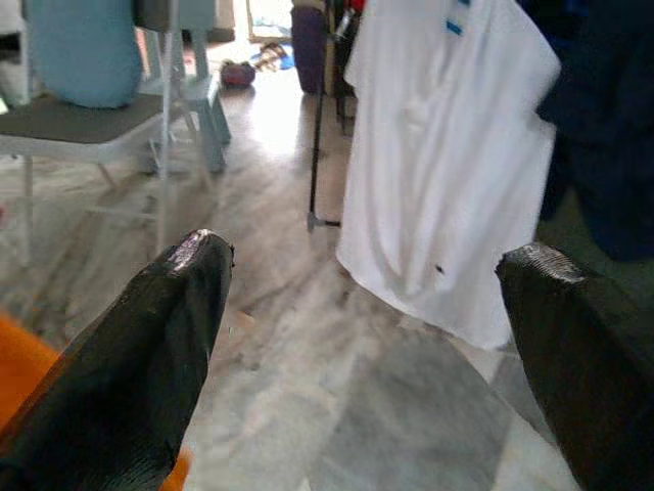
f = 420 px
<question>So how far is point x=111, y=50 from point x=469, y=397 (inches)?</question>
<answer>The straight-line distance between point x=111, y=50 and point x=469, y=397 is 46.2 inches.</answer>
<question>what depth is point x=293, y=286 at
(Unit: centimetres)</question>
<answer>Point x=293, y=286 is at a depth of 116.2 centimetres.</answer>
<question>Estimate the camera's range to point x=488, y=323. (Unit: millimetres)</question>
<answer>The camera sees point x=488, y=323 at a depth of 812 millimetres.</answer>
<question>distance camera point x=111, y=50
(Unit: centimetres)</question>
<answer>Measured from the camera, point x=111, y=50 is 100.5 centimetres away.</answer>
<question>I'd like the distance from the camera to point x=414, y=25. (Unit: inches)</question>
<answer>The range from the camera to point x=414, y=25 is 27.9 inches.</answer>
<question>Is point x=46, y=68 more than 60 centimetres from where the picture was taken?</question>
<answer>yes</answer>
